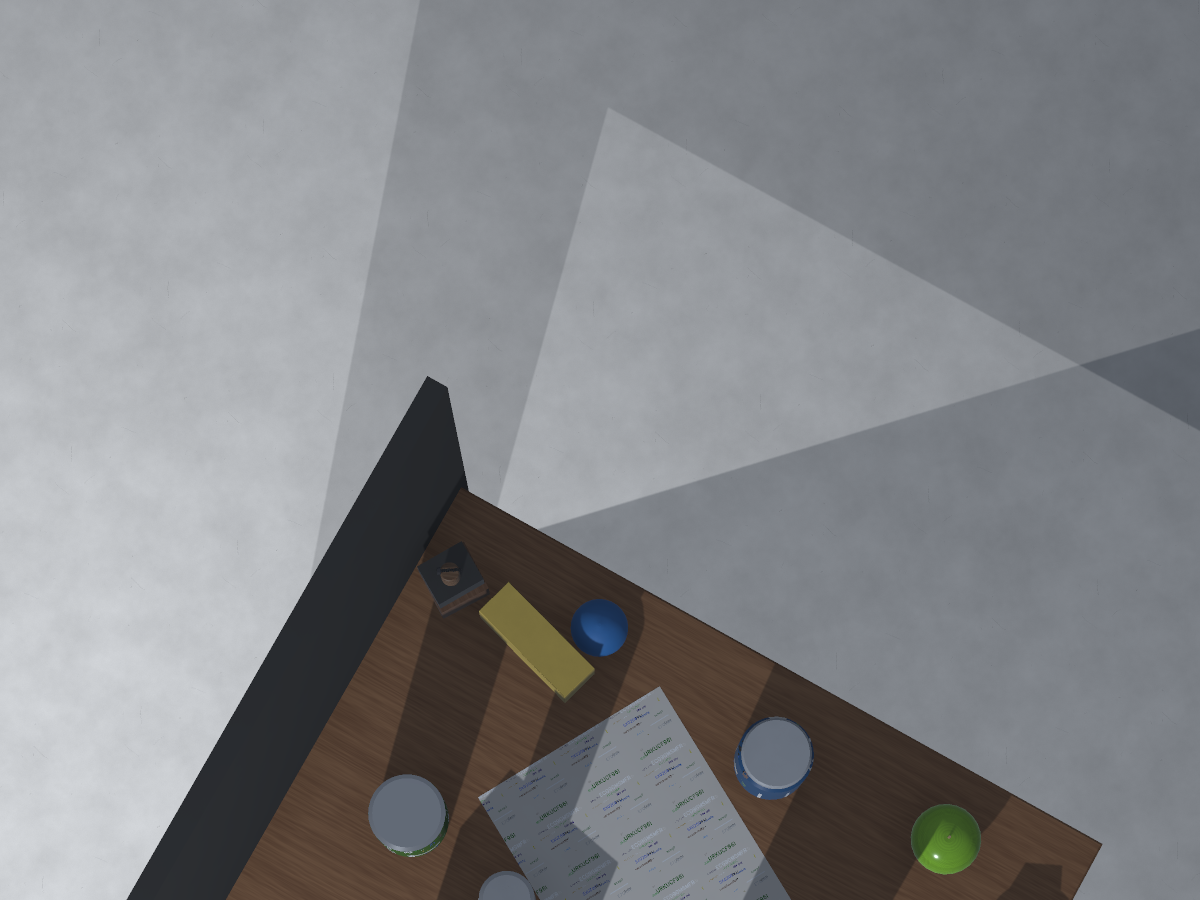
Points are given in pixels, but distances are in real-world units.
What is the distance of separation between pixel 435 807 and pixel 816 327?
105.9 cm

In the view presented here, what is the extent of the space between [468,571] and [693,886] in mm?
382

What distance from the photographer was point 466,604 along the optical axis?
3958 millimetres

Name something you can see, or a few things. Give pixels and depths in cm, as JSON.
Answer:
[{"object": "block", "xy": [536, 642], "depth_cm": 390.8}, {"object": "ball", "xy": [599, 627], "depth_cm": 391.5}]

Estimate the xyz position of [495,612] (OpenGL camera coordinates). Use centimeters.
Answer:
(-10.2, -15.9, -391.2)

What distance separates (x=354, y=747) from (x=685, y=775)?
0.327 m

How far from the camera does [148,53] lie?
4.728 metres

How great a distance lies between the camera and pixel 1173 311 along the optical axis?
4686 mm

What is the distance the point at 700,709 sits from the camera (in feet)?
12.993

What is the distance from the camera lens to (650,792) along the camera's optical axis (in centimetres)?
394.8

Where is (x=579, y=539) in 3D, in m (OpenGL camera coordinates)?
(-0.024, -0.104, -4.644)

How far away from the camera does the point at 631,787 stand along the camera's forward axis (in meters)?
3.948

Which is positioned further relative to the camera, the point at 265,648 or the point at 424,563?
the point at 265,648

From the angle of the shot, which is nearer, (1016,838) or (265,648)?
(1016,838)

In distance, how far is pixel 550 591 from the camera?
3977 mm

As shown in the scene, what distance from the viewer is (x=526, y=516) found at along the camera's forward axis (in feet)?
15.247

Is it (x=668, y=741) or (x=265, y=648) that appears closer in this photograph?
(x=668, y=741)

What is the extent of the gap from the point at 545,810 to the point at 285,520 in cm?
81.4
